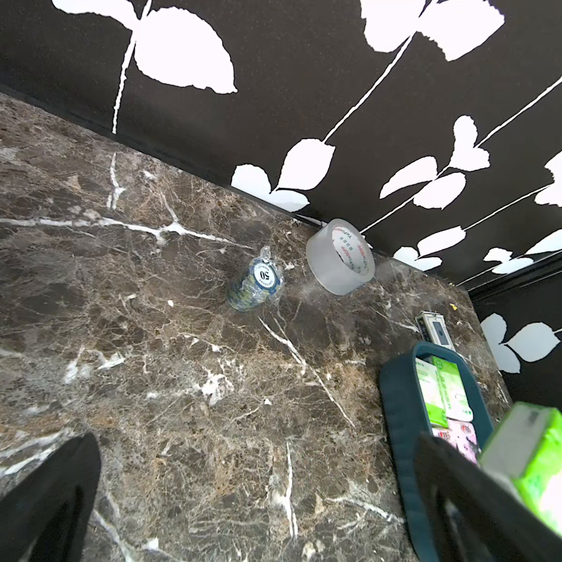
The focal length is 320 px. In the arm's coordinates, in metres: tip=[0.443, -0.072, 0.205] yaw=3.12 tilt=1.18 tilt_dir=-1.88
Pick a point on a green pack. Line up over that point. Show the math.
Green pack: at (427, 379)
Where the gripper would land: (111, 487)
Gap right in the image ≈ 0.342 m
Gap up in the image ≈ 0.116 m
Image right, in the arm's axes = (cos(yaw), sin(yaw)) = (cos(3.12), sin(3.12)) = (-1.000, 0.022)
Image up, in the arm's axes = (-sin(yaw), cos(yaw)) = (-0.022, -1.000)
Move = gap right * image right + gap up * image up = 0.342 * (-1.000, 0.022) + 0.116 * (-0.022, -1.000) = (-0.345, -0.108) m
Target = tip + move = (0.443, -0.072) + (-0.345, -0.108) = (0.098, -0.180) m
Distance to move = sqrt((-0.345)^2 + (-0.108)^2) = 0.362 m
Lined up to begin with (within 0.02 m)? 0.362 >= 0.02, so no
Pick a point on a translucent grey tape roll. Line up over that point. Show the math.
Translucent grey tape roll: at (350, 276)
Where the gripper would land: (111, 487)
Gap right in the image ≈ 0.243 m
Gap up in the image ≈ 0.237 m
Image right, in the arm's axes = (cos(yaw), sin(yaw)) = (cos(3.12), sin(3.12)) = (-1.000, 0.022)
Image up, in the arm's axes = (-sin(yaw), cos(yaw)) = (-0.022, -1.000)
Move = gap right * image right + gap up * image up = 0.243 * (-1.000, 0.022) + 0.237 * (-0.022, -1.000) = (-0.248, -0.232) m
Target = tip + move = (0.443, -0.072) + (-0.248, -0.232) = (0.195, -0.304) m
Distance to move = sqrt((-0.248)^2 + (-0.232)^2) = 0.340 m
Lined up to begin with (within 0.02 m)? 0.340 >= 0.02, so no
